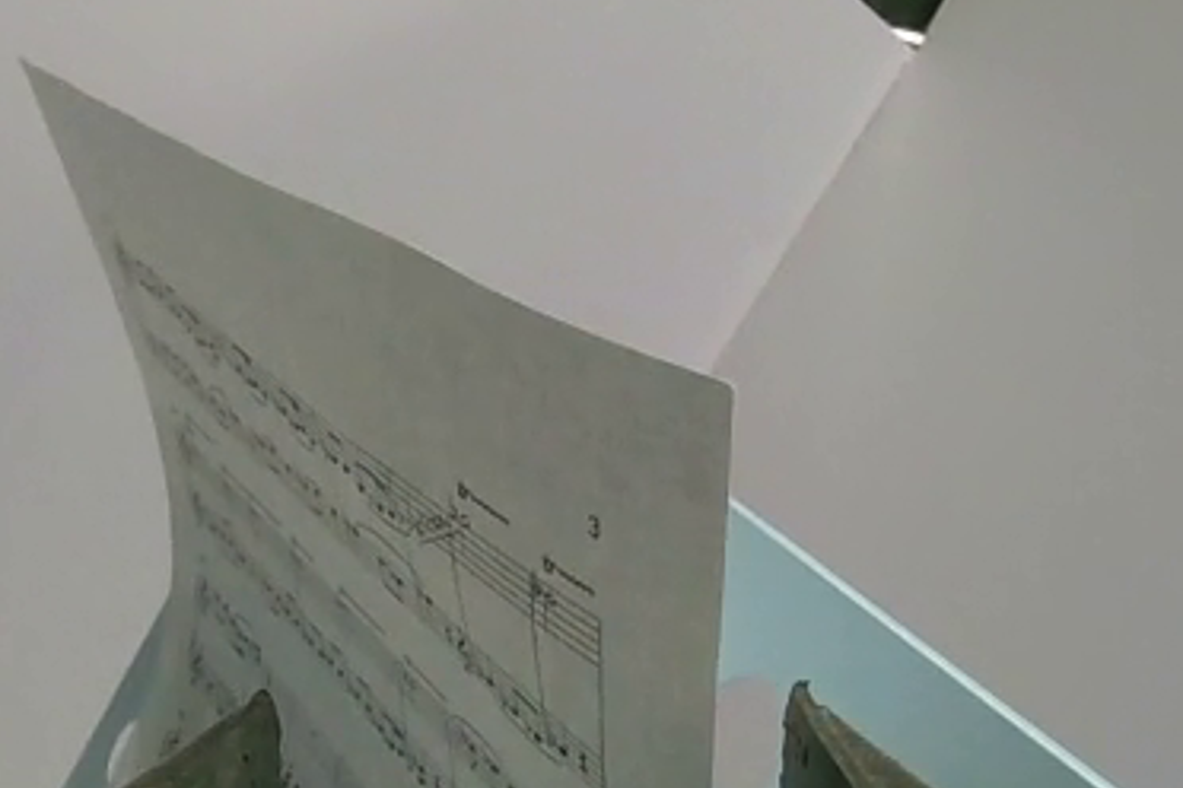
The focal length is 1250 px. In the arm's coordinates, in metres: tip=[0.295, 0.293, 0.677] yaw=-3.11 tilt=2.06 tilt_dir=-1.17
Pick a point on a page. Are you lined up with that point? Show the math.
Page: pixel (449, 503)
Where the gripper would land, going straight down: (530, 737)
Offset right in the image: about -0.022 m
Offset up in the image: about 0.029 m
Image right, in the arm's axes = (cos(yaw), sin(yaw)) = (cos(-3.11), sin(-3.11)) = (-1.000, -0.032)
Image up, in the arm's axes = (-sin(yaw), cos(yaw)) = (0.032, -1.000)
Move = offset right * image right + offset up * image up = -0.022 * (-1.000, -0.032) + 0.029 * (0.032, -1.000) = (0.023, -0.028) m
Goal = tip + move = (0.295, 0.293) + (0.023, -0.028) = (0.318, 0.265) m
Length of the move = sqrt(0.023^2 + (-0.028)^2) = 0.036 m
Lined up (within 0.02 m)? 0.036 >= 0.02, so no
